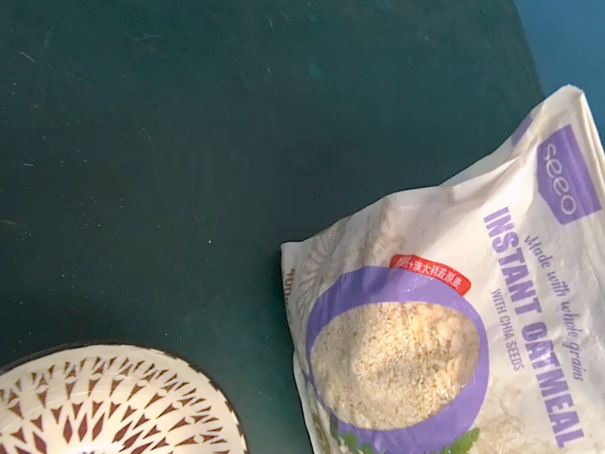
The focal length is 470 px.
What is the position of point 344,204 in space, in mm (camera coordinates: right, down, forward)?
(33, -14, 336)

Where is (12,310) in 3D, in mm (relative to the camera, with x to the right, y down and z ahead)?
(-120, 34, 244)

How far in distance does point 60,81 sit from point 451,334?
22.8 cm

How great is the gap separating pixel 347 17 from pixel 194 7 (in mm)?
121

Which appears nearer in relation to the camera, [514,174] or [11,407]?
[514,174]

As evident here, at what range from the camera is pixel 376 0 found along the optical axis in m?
0.399

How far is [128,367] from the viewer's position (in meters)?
0.213

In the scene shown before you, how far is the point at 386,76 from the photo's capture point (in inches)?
15.11

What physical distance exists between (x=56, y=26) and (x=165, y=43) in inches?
2.01

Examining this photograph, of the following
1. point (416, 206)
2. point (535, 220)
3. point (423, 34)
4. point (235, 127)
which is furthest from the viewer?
point (423, 34)

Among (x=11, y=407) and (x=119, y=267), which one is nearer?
(x=11, y=407)

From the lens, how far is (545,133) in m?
0.162

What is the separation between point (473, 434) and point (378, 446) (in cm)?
4.9

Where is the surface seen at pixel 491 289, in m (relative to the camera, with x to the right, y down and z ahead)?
(0.078, 0.025, 0.179)

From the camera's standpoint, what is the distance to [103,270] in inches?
10.32

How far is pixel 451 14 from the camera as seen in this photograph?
447 mm

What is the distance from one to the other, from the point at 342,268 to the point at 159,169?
0.397ft

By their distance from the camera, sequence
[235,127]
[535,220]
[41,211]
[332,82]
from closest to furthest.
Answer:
[535,220] → [41,211] → [235,127] → [332,82]

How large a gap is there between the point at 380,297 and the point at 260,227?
0.384ft

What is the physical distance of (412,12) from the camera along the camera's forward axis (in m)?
0.418

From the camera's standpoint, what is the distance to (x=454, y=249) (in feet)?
0.607

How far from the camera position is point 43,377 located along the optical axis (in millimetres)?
201

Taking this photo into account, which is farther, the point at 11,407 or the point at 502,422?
the point at 11,407
